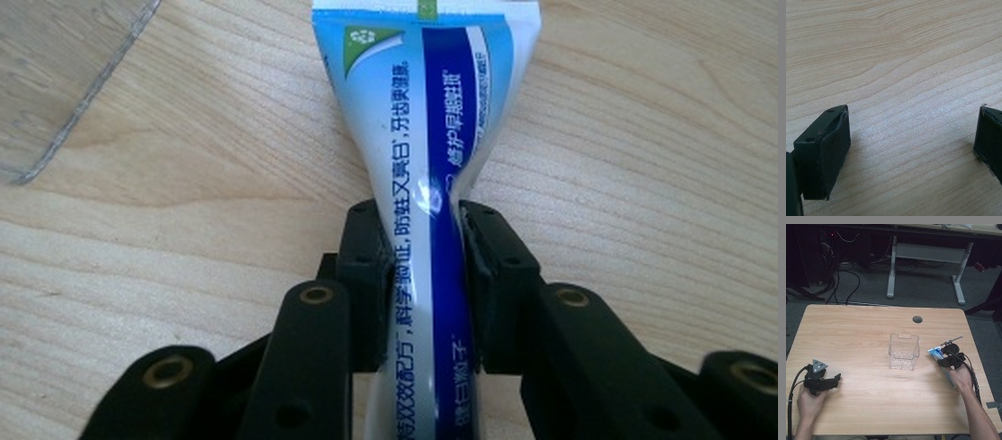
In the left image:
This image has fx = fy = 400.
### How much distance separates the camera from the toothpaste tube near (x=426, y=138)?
3.3 in.

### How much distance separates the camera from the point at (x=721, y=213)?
4.9 in.

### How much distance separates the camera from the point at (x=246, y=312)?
4.6 in.

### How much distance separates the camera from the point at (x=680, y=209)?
4.9 in.

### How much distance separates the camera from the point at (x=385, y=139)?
3.4 in.

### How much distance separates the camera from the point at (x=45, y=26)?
4.8 in.

